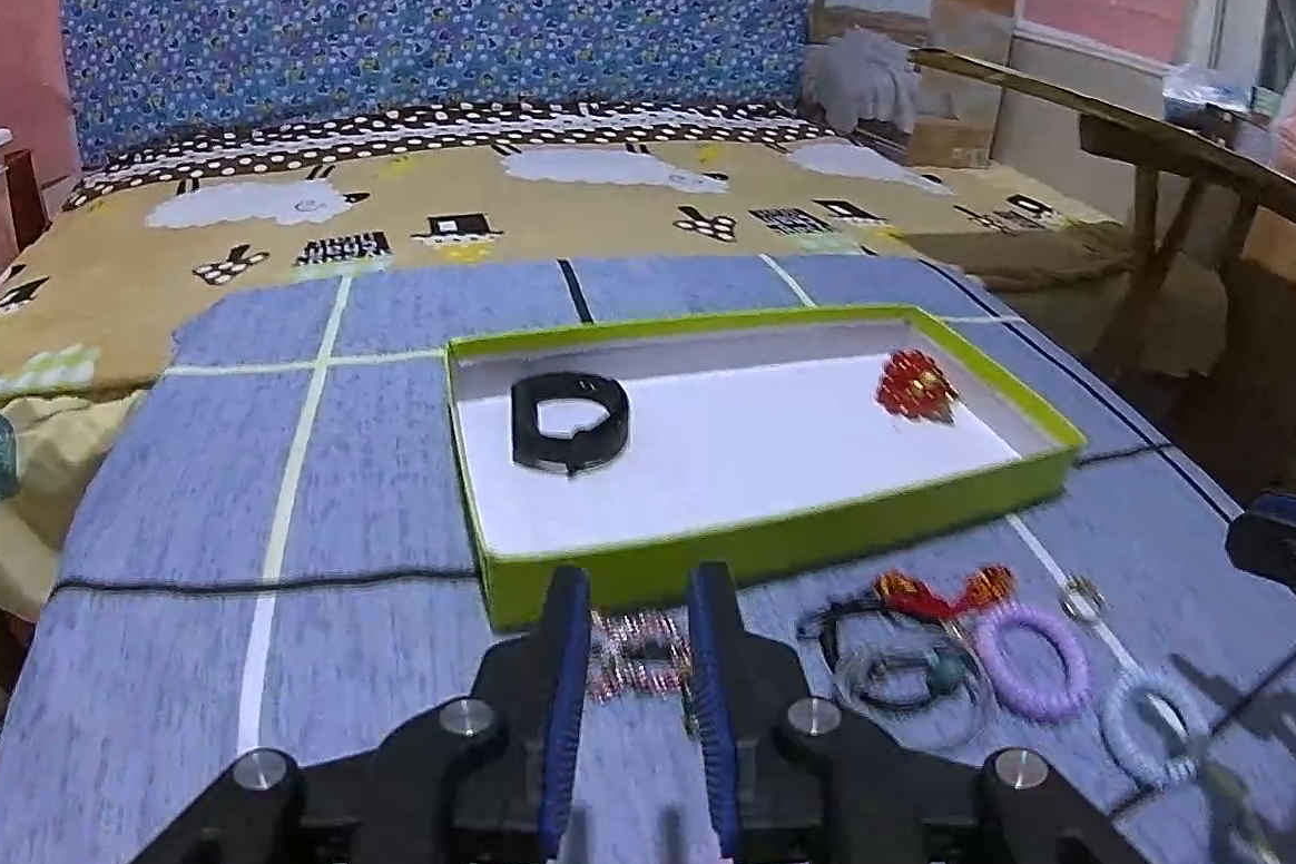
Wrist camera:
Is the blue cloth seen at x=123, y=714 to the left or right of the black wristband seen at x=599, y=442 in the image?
left
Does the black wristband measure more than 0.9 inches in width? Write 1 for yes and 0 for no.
1
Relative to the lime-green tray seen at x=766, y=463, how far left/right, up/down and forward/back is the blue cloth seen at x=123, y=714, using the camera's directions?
left by 8.8 inches, down by 2.9 inches, back by 5.7 inches
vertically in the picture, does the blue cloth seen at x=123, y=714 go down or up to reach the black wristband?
up
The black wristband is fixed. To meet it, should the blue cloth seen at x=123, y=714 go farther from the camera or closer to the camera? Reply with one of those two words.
farther
